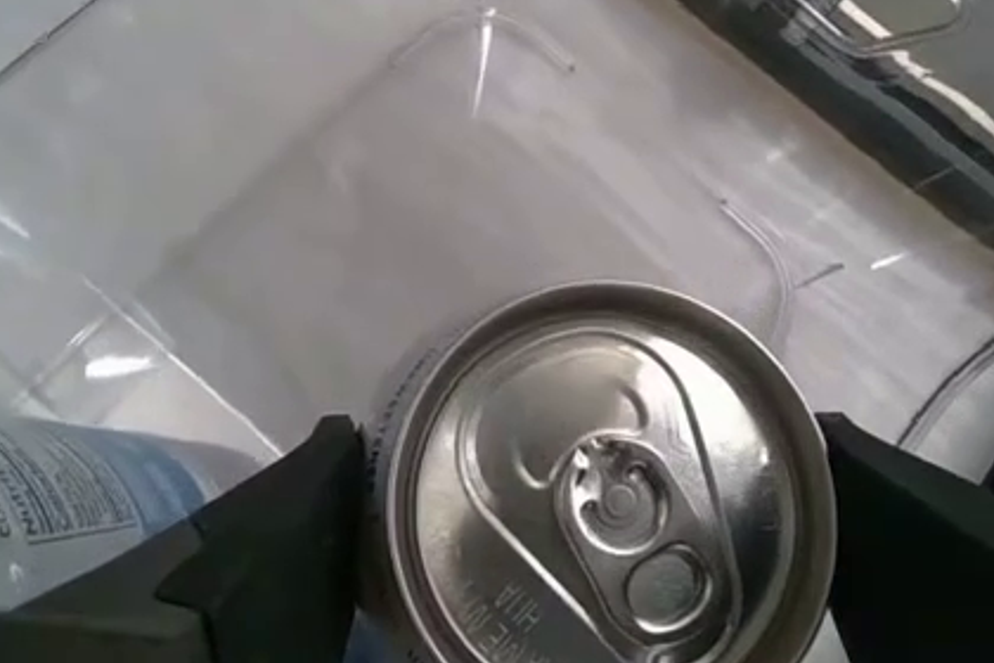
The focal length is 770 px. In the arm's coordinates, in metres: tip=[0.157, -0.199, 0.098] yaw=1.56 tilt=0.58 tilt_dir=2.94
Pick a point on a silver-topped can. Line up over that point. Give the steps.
Silver-topped can: at (602, 512)
Going straight down, the gripper lands at: (589, 449)
Error right in the image ≈ -0.004 m
Error up in the image ≈ -0.008 m
Image right, in the arm's axes = (cos(yaw), sin(yaw)) = (cos(1.56), sin(1.56)) = (0.011, 1.000)
Image up, in the arm's axes = (-sin(yaw), cos(yaw)) = (-1.000, 0.011)
Move = error right × image right + error up × image up = -0.004 × (0.011, 1.000) + (-0.008) × (-1.000, 0.011) = (0.008, -0.004) m
Goal = tip + move = (0.157, -0.199) + (0.008, -0.004) = (0.165, -0.203) m
Length of the move = √(0.008² + (-0.004)²) = 0.009 m
Already lined up (within 0.02 m)? 0.009 < 0.02, so yes
